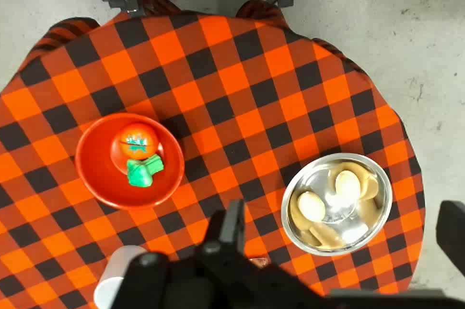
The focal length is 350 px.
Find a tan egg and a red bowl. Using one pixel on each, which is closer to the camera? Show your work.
Tan egg: at (312, 209), depth ≈ 65.9 cm
Red bowl: at (106, 180), depth ≈ 58.4 cm
Depths: 58.4 < 65.9
Closer: red bowl
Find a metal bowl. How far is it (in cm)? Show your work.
Location: (357, 231)
Edge pixels: (295, 244), (377, 163)
Apparent span = √((377 - 295)² + (244 - 163)²) = 115 px
Actual span ≈ 20.8 cm
Depth = focal length · actual span / apparent span = 350 · 20.8 / 115 = 63.3 cm
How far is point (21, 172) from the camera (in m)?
0.587
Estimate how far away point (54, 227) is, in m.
0.631
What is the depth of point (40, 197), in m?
0.607
